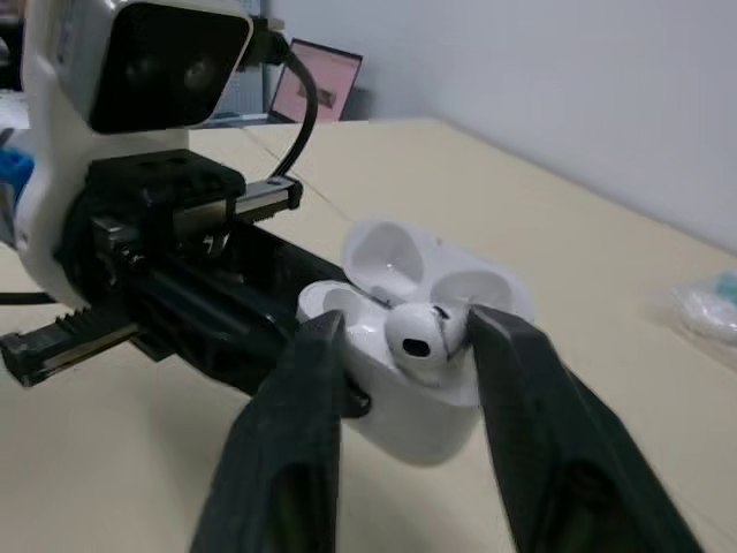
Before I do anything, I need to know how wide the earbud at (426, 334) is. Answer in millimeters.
16 millimeters.
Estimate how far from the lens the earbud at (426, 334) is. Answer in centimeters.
9.0 centimeters.
